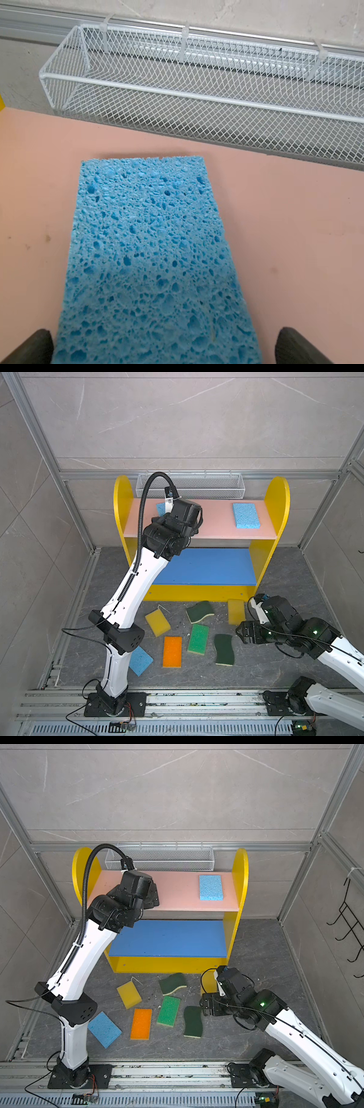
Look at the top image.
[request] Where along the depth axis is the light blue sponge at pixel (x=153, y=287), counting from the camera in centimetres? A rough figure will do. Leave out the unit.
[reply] 10
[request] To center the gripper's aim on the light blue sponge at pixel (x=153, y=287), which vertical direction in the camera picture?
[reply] up
